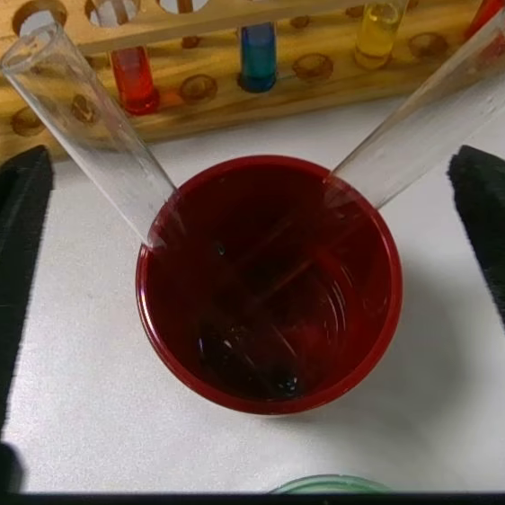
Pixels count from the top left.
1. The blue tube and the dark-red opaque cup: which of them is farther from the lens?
blue tube
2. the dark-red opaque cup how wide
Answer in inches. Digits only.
3.2
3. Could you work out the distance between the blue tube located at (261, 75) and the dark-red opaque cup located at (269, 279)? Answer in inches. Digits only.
4.1
